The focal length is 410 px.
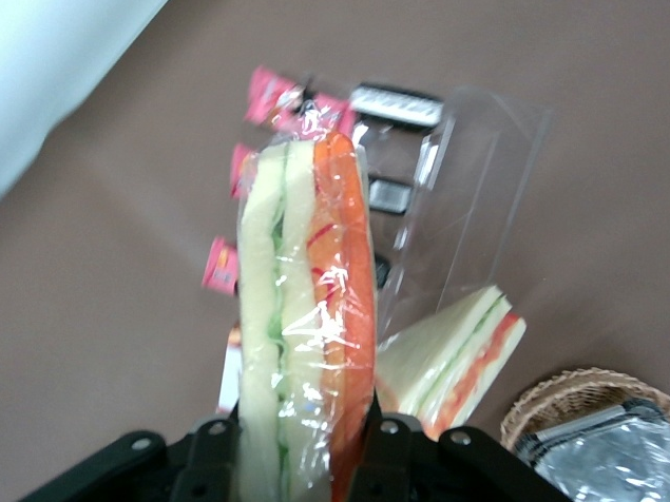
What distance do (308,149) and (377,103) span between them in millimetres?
227

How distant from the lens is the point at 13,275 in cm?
59.2

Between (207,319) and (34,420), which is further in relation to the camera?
(34,420)

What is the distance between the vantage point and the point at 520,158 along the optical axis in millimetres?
466

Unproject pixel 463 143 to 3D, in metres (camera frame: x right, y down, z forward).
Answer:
(0.151, -0.125, 0.473)

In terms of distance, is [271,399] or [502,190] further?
[502,190]

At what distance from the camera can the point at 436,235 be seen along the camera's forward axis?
1.621 ft

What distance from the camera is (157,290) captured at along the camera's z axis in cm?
56.2

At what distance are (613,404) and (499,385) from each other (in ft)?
0.40

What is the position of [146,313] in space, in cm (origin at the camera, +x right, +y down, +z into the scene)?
(-26.5, 8.8, 57.0)

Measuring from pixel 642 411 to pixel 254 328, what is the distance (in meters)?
0.49

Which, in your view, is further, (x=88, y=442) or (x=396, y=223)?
(x=88, y=442)

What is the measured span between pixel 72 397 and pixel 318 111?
1.833ft

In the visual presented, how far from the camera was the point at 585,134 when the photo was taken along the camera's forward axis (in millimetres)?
452

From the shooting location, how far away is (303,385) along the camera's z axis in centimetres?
11.3

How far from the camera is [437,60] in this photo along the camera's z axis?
1.518 ft

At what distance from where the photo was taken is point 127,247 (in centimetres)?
55.8

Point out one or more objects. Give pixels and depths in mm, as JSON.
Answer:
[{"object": "wrapped wedge", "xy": [304, 314], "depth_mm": 120}]
